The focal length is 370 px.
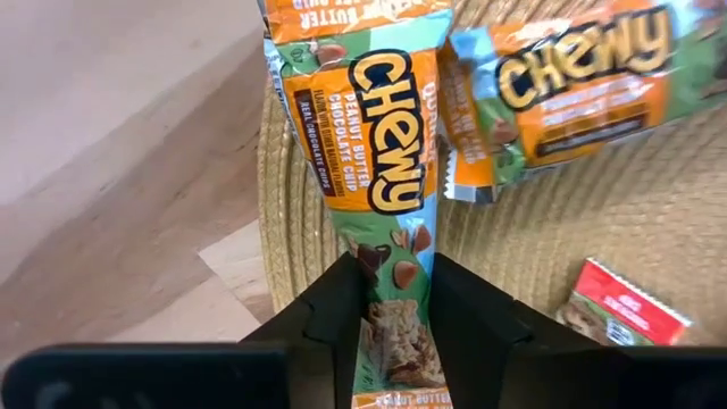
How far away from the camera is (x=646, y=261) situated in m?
0.124

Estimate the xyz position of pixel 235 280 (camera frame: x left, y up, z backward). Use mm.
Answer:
(47, -26, -132)

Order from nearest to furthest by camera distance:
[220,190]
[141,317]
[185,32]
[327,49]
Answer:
[327,49], [185,32], [220,190], [141,317]

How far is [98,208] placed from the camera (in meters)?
0.120

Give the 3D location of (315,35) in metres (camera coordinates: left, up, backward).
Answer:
(0.010, 0.033, -0.071)

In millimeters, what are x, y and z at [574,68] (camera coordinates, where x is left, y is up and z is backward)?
(-46, 31, -81)

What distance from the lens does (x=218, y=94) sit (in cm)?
10.3

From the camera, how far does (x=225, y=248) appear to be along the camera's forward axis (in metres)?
0.126

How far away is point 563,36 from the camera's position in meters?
0.080

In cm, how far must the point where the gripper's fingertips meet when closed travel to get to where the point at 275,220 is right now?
4.3

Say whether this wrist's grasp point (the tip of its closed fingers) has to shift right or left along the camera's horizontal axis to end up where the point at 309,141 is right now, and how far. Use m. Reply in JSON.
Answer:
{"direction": "left", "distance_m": 0.022}

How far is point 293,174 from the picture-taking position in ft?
0.361

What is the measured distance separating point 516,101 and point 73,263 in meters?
0.153

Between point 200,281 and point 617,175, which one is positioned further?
point 200,281

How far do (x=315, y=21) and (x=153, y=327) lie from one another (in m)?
0.133

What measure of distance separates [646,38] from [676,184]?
5.7 cm

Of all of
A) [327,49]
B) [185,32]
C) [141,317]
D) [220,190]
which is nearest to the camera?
[327,49]

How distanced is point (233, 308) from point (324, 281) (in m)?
0.072

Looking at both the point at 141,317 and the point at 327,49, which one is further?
the point at 141,317

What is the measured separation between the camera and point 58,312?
140 millimetres

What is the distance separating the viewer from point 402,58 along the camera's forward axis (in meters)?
0.071

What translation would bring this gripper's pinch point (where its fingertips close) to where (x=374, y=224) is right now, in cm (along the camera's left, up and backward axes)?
(0.8, 1.5, 2.6)

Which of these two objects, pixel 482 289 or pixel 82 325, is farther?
pixel 82 325

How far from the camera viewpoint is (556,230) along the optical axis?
0.120m

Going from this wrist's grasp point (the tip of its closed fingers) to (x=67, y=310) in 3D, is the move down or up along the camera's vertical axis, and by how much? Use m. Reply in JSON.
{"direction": "down", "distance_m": 0.021}

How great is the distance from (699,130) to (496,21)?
0.069 meters

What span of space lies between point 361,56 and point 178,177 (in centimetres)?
7.6
